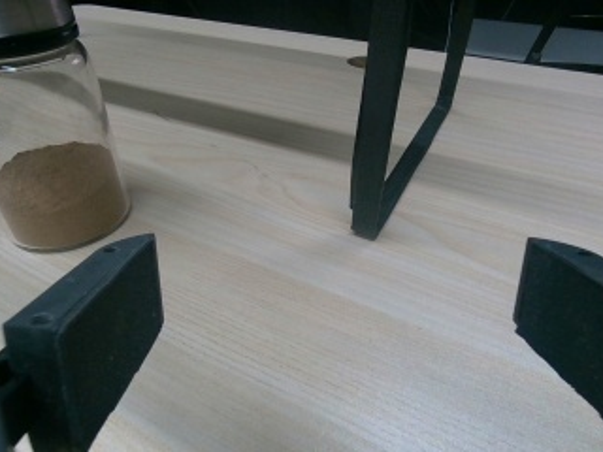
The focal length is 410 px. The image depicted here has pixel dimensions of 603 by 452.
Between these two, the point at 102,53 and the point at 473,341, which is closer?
the point at 473,341

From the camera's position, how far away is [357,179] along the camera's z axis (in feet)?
0.438

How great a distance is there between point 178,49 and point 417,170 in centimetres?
28.9

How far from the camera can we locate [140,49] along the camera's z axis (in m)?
0.379

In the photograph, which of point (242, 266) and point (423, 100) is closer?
point (242, 266)

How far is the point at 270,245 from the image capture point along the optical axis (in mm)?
145

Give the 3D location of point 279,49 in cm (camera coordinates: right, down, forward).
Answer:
(-2.0, -16.6, 38.5)

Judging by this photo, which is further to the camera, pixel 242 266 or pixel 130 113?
pixel 130 113

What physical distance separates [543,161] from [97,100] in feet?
0.661

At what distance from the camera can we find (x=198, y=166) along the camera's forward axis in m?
0.192

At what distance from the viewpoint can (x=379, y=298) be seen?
0.410ft

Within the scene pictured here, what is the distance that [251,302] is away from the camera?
123 mm

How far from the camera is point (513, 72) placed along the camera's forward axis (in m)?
0.339

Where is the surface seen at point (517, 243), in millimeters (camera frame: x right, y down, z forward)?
(78, 7, 149)

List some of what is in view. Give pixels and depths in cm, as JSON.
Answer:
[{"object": "brown jar", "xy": [23, 132], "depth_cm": 11.8}]

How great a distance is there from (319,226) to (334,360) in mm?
60

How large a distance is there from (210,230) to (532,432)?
4.47 inches

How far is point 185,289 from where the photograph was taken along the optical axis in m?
0.126
